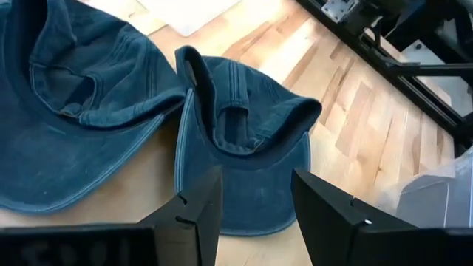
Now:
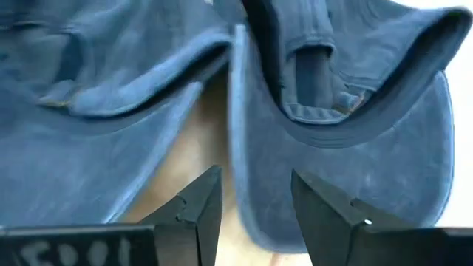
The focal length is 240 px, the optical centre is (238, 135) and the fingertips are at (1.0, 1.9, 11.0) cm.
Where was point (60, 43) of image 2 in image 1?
[77, 81]
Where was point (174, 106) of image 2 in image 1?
[146, 126]
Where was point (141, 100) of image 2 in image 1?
[126, 120]
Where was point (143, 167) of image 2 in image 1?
[118, 160]
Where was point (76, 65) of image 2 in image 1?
[86, 95]
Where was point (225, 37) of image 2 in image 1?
[182, 93]
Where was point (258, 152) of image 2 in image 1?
[191, 161]
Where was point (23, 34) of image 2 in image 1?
[55, 72]
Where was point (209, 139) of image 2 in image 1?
[162, 156]
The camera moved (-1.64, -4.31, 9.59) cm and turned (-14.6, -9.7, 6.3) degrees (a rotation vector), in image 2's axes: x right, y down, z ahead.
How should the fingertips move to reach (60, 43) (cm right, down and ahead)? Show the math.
Match in image 1: (77, 81)
Lens distortion: small
With the camera's turn undone = (77, 81) rotated by (14.6, 9.7, -6.3) degrees = (112, 37)
Shift in x = 112 - 60 = 52 px
Pixels from centre = 112 - 238 = -126 px
Depth = (focal length * move right - pixels from centre * move ahead) / shift = (240 * (-1.64) - (-126) * 9.59) / 52 = (-393.6 - (-1208.34)) / 52 = 814.74 / 52 = 15.7 cm
Right of the camera ~ -11.8 cm
Down from the camera ~ -6.1 cm
Offset = (right, down, depth) - fingertips = (-11.8, -6.1, 15.7) - (1.0, 1.9, 11.0) = (-12.8, -8.0, 4.7) cm
Between the fingers? no
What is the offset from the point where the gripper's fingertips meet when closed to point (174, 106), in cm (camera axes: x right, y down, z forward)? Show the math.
Match in image 1: (146, 126)
Lens distortion: small
With the camera's turn undone = (146, 126) rotated by (14.6, 9.7, -6.3) degrees = (184, 73)
Shift in y = 73 - 106 = -33 px
Pixels from centre = 73 - 135 = -62 px
Depth = (focal length * move down - pixels from centre * move ahead) / shift = (240 * (-4.31) - (-62) * 9.59) / (-33) = (-1034.4 - (-594.58)) / (-33) = -439.82 / (-33) = 13.3 cm
Right of the camera = (x - centre x) * depth / focal length = (174 - 238) * 13.3 / 240 = -3.5 cm
Down from the camera = (y - centre y) * depth / focal length = (106 - 135) * 13.3 / 240 = -1.6 cm
Offset = (right, down, depth) - fingertips = (-3.5, -1.6, 13.3) - (1.0, 1.9, 11.0) = (-4.5, -3.5, 2.3) cm
Between the fingers? no
